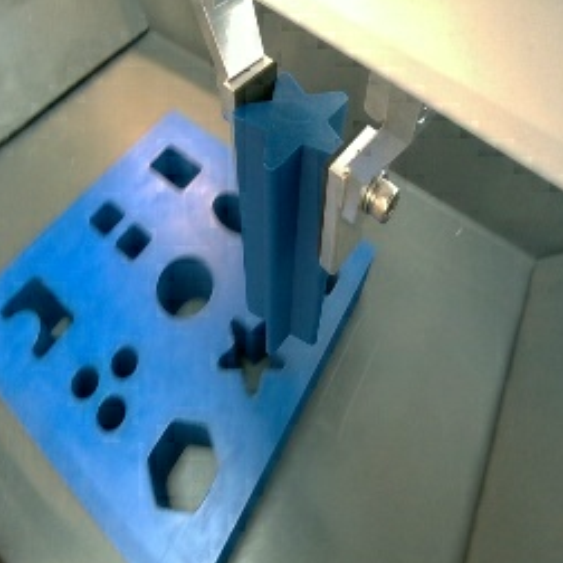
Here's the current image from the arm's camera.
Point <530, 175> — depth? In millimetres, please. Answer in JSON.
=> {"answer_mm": 319}
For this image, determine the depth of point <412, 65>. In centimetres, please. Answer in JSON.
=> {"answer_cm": 8.0}
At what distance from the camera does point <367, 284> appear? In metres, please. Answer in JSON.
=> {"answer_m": 0.333}
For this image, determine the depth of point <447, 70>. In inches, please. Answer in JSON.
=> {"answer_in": 3.0}
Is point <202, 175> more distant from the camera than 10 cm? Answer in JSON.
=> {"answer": true}
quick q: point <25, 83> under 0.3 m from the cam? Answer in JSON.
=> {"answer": false}
